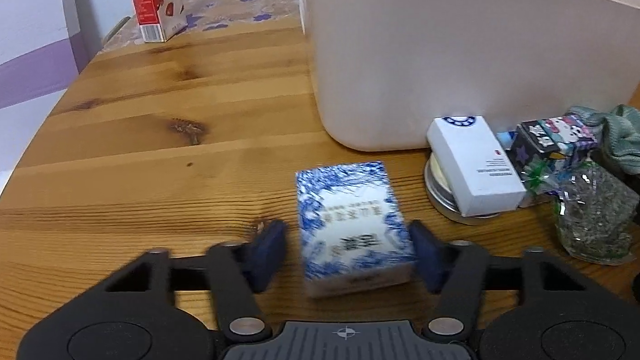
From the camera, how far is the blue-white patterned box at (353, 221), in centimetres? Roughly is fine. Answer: 14 centimetres
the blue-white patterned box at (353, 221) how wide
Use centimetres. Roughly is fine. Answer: 4 centimetres
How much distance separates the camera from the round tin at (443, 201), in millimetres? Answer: 167 millimetres
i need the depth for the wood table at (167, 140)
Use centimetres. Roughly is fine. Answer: 22 centimetres
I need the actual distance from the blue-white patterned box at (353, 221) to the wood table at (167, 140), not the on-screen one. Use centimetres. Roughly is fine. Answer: 16 centimetres
